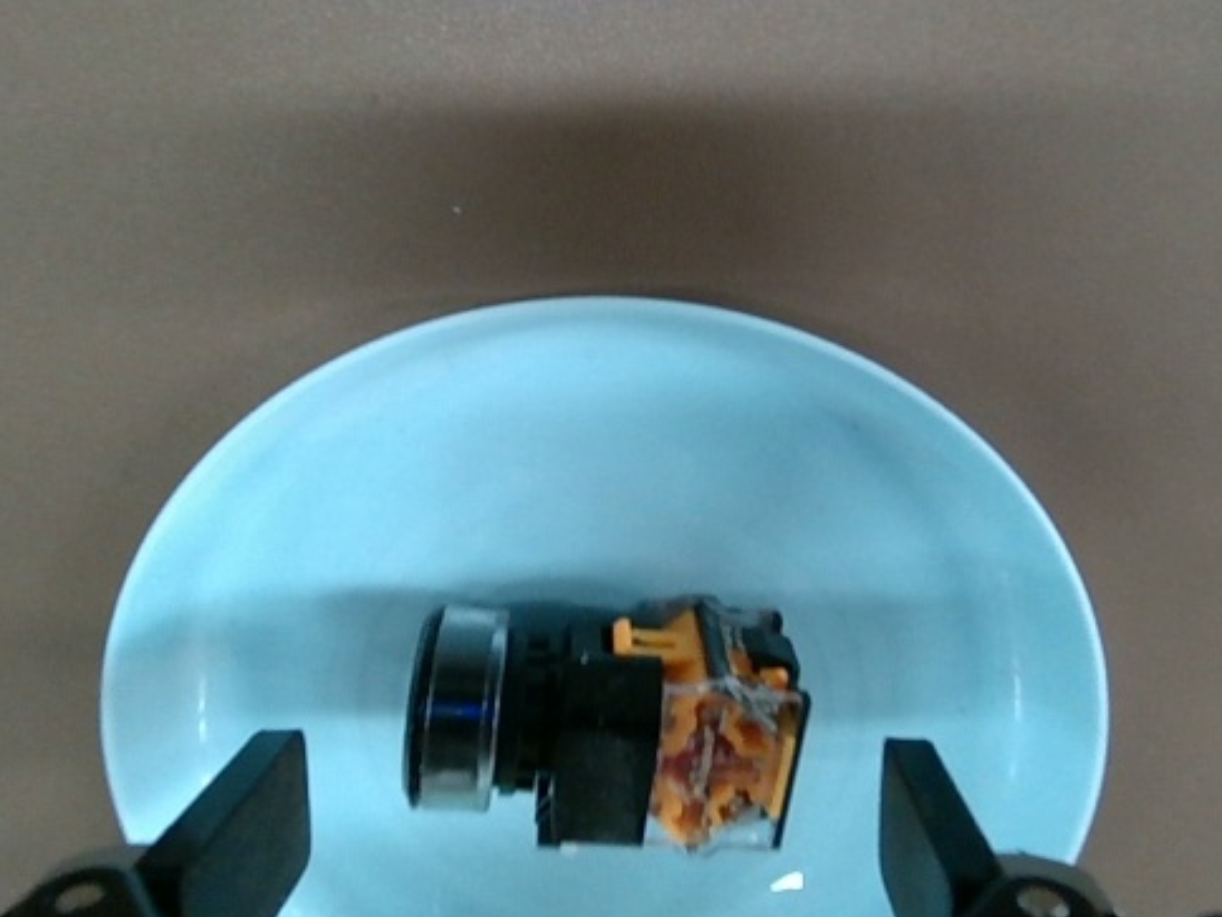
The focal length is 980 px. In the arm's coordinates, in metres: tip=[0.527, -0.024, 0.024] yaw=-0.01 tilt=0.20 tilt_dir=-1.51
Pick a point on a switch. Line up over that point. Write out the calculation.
Switch: at (612, 726)
Going straight down, the gripper lands at: (603, 761)
Gap right in the image ≈ 0.002 m
Gap up in the image ≈ 0.006 m
Image right, in the arm's axes = (cos(yaw), sin(yaw)) = (cos(-0.01), sin(-0.01)) = (1.000, -0.010)
Image up, in the arm's axes = (-sin(yaw), cos(yaw)) = (0.010, 1.000)
Move = gap right × image right + gap up × image up = 0.002 × (1.000, -0.010) + 0.006 × (0.010, 1.000) = (0.002, 0.006) m
Target = tip + move = (0.527, -0.024) + (0.002, 0.006) = (0.529, -0.018) m
Distance to move = √(0.002² + 0.006²) = 0.006 m
Lined up before moving (within 0.02 m)? 0.006 < 0.02, so yes
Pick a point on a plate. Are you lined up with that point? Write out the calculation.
Plate: at (612, 440)
Going straight down, the gripper lands at: (603, 761)
Gap right in the image ≈ 0.003 m
Gap up in the image ≈ 0.047 m
Image right, in the arm's axes = (cos(yaw), sin(yaw)) = (cos(-0.01), sin(-0.01)) = (1.000, -0.010)
Image up, in the arm's axes = (-sin(yaw), cos(yaw)) = (0.010, 1.000)
Move = gap right × image right + gap up × image up = 0.003 × (1.000, -0.010) + 0.047 × (0.010, 1.000) = (0.003, 0.047) m
Target = tip + move = (0.527, -0.024) + (0.003, 0.047) = (0.530, 0.023) m
Distance to move = √(0.003² + 0.047²) = 0.047 m
Lined up (within 0.02 m)? 0.047 ≥ 0.02, so no
